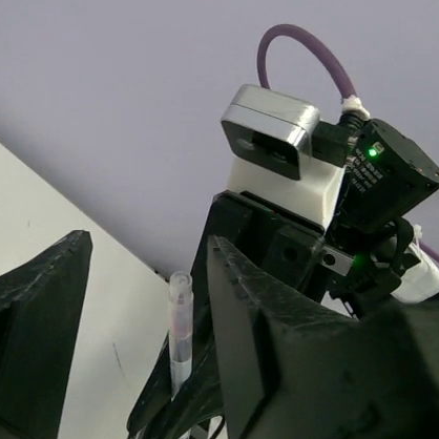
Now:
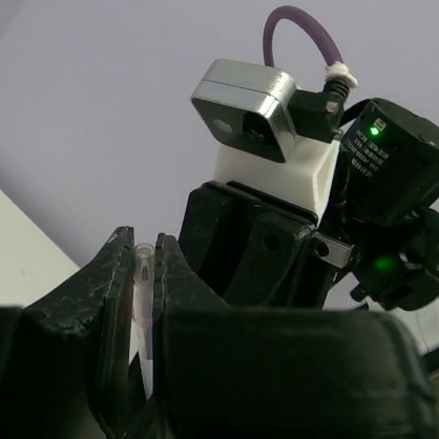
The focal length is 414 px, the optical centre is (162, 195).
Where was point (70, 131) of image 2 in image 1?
[62, 75]
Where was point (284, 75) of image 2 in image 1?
moved
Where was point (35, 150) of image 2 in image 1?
[28, 98]
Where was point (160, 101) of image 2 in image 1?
[152, 35]
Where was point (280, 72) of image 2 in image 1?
moved
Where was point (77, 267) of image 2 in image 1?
[84, 213]
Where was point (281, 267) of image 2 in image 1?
moved
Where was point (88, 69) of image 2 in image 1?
[73, 6]
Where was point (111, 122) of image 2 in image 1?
[104, 62]
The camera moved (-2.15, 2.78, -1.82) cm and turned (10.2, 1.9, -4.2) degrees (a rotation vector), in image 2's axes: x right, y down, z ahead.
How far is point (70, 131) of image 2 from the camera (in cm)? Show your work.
Same point in image 1: (62, 75)
Lens distortion: small
Corrected for the turn = (62, 75) rotated by (-10.2, -1.9, 4.2) degrees = (57, 144)
Shift in x = 57 - 70 = -13 px
Pixels from centre = 57 - 162 = -105 px
Depth = (focal length × move right - pixels from centre × move ahead) / shift = (414 × (-2.15) - (-105) × (-1.82)) / (-13) = (-890.1 - 191.1) / (-13) = -1081.2 / (-13) = 83.2 cm
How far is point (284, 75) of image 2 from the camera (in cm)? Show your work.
Same point in image 1: it moved, so can't triangulate
Estimated depth ≈ 16.3 cm
